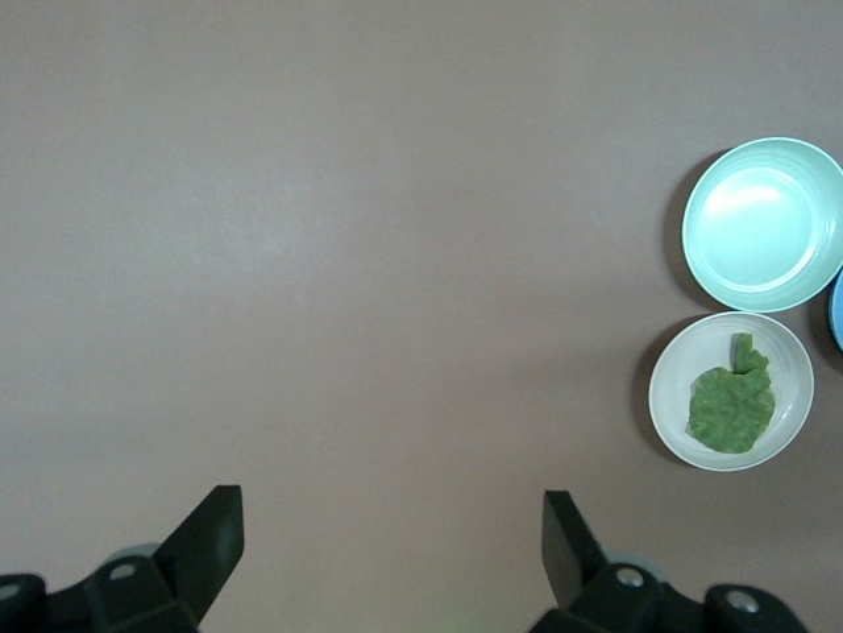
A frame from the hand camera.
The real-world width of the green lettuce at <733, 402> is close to 12.8 centimetres.
